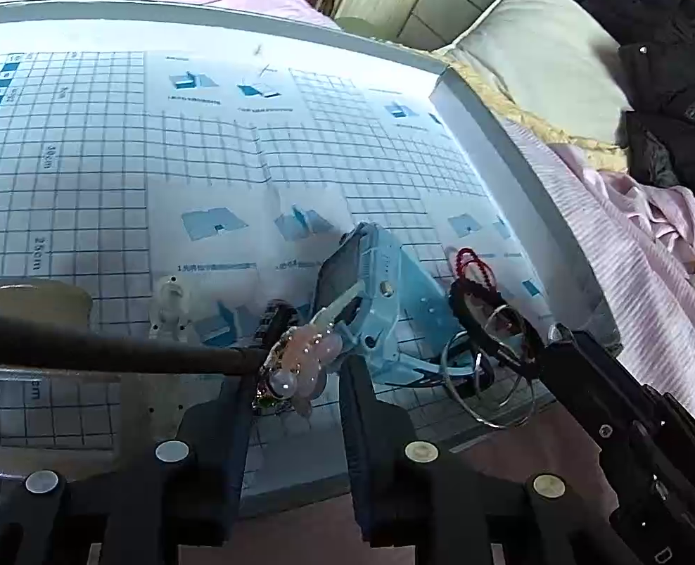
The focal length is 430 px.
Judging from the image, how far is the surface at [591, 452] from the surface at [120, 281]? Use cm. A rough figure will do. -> 24 centimeters
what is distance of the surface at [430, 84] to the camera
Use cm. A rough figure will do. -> 31 centimeters
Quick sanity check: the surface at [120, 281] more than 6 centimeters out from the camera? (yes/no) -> Yes
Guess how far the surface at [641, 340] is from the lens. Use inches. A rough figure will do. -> 10 inches
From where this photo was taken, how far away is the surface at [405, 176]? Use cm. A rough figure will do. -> 24 centimeters
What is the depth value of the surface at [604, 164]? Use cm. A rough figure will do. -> 53 centimeters
